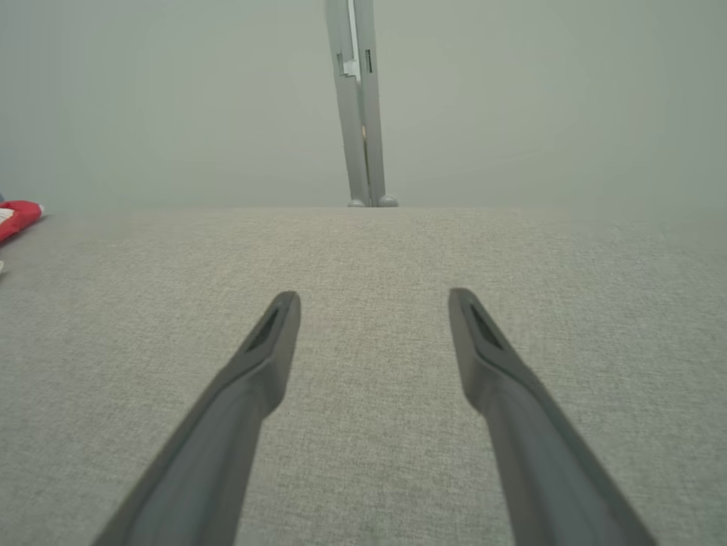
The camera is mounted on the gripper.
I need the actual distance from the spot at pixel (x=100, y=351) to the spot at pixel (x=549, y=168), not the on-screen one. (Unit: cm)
Estimated: 70.8 centimetres.
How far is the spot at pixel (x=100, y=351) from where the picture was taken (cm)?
Roughly 26.2 centimetres.
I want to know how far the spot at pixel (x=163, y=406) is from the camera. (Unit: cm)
Close to 21.8 centimetres.
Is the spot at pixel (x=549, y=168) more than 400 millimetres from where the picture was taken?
yes
